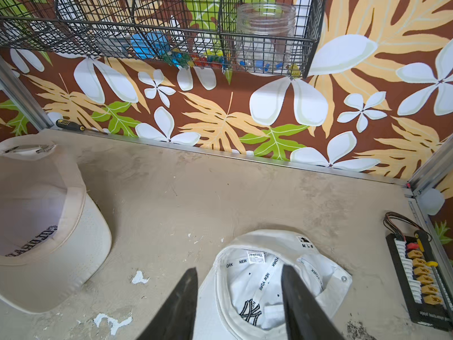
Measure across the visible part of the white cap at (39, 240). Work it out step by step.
Real span ≈ 28.7 cm
Opposite edges: (39, 136), (39, 312)
Span in the image = 312 − 136 = 176 px
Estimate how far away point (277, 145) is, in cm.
54.4
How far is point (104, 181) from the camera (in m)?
0.498
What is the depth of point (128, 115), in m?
0.589
